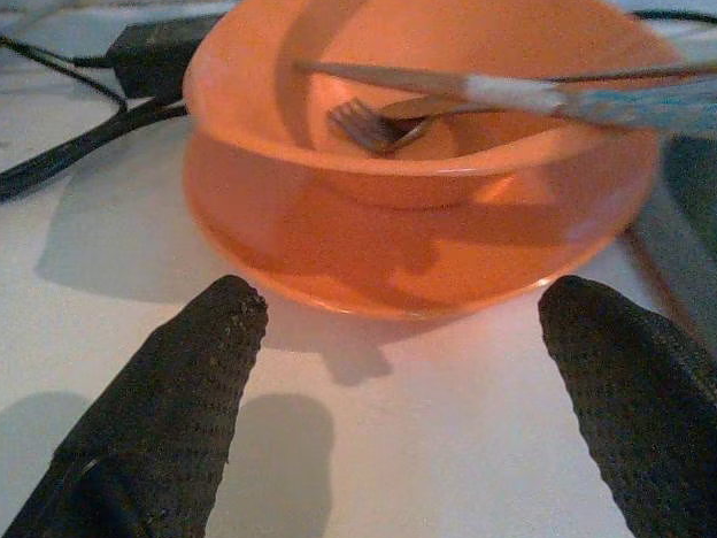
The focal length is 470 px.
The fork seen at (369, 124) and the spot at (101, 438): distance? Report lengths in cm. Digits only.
18.8
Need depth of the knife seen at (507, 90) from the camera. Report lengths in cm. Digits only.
13.8
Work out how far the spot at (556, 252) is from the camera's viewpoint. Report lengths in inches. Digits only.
6.4
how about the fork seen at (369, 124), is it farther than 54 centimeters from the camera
No
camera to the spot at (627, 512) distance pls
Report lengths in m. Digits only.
0.071
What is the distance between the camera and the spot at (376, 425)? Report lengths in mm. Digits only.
138
